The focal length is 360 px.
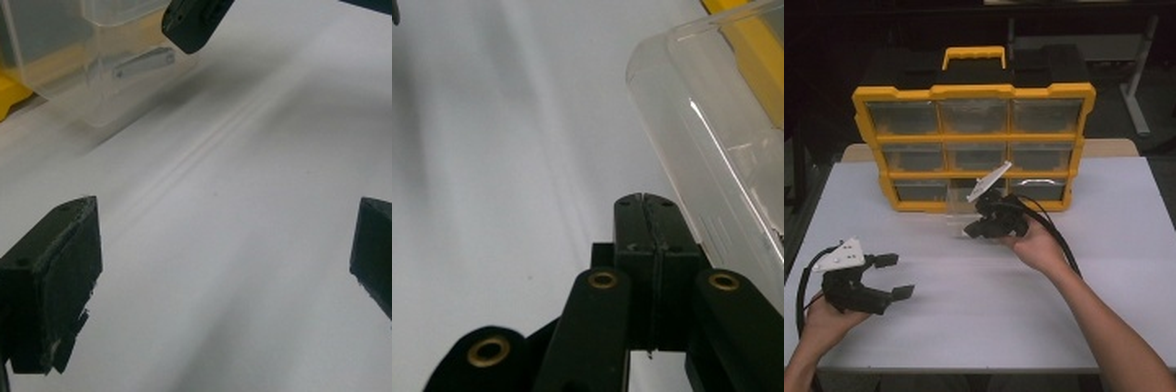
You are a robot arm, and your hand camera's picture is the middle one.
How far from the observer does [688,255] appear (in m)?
0.08

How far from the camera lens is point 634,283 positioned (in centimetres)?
7.9

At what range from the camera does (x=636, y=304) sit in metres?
0.08

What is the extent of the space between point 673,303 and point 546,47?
0.702 ft

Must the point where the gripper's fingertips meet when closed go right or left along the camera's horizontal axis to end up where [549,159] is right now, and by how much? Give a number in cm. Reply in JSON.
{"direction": "left", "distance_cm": 3.7}

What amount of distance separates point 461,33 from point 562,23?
0.240 ft

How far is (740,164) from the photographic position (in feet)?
0.64

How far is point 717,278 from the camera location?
0.241ft

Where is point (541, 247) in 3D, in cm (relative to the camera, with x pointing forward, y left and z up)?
(18.7, 2.4, -2.7)

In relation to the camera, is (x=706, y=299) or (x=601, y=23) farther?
(x=601, y=23)

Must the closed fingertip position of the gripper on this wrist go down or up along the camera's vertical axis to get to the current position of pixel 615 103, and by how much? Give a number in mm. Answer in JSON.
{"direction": "up", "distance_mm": 64}

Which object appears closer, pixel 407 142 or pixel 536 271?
pixel 536 271

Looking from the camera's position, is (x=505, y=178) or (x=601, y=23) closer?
(x=505, y=178)

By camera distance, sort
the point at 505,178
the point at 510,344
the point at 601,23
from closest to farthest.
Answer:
the point at 510,344 → the point at 505,178 → the point at 601,23

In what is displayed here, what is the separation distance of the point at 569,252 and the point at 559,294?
22mm

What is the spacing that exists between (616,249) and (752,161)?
144 millimetres

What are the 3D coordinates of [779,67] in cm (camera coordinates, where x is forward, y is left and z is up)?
(19.1, -10.7, 7.1)

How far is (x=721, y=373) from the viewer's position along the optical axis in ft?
0.20

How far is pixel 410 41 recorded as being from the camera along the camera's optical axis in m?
0.26

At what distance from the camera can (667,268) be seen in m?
0.08

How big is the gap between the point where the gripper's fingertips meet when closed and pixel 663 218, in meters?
0.01

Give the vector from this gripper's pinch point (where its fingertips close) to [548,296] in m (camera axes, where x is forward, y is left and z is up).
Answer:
(0.065, 0.034, -0.043)

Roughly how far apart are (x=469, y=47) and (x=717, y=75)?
170 millimetres

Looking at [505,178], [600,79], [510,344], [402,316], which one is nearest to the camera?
[510,344]

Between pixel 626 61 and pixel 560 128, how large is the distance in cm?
6.6

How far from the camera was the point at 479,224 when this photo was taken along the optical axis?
196mm

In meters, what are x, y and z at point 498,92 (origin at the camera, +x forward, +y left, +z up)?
(0.233, 0.057, 0.067)
